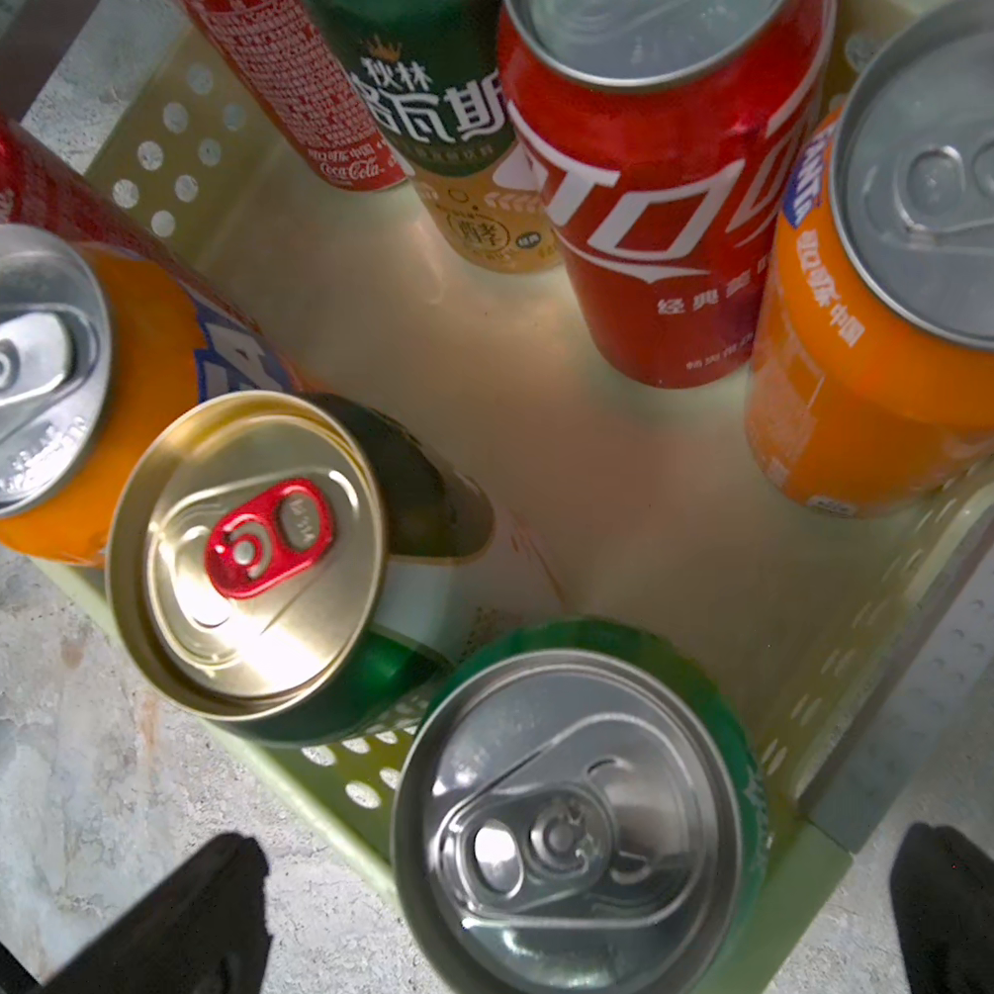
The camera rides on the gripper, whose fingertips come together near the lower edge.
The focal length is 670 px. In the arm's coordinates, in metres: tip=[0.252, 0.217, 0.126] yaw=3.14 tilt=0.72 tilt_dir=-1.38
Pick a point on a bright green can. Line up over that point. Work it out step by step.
Bright green can: pixel (575, 843)
Where the gripper would land: (609, 959)
Offset right in the picture ≈ -0.004 m
Offset up in the picture ≈ 0.016 m
Picture right, in the arm's axes = (cos(yaw), sin(yaw)) = (cos(3.14), sin(3.14)) = (-1.000, 0.002)
Picture up, in the arm's axes = (-sin(yaw), cos(yaw)) = (-0.002, -1.000)
Move = offset right · picture right + offset up · picture up = -0.004 · (-1.000, 0.002) + 0.016 · (-0.002, -1.000) = (0.004, -0.016) m
Goal = tip + move = (0.252, 0.217) + (0.004, -0.016) = (0.256, 0.201) m
Distance to move = √(0.004² + (-0.016)²) = 0.016 m
Already lined up (within 0.02 m)? 0.016 < 0.02, so yes
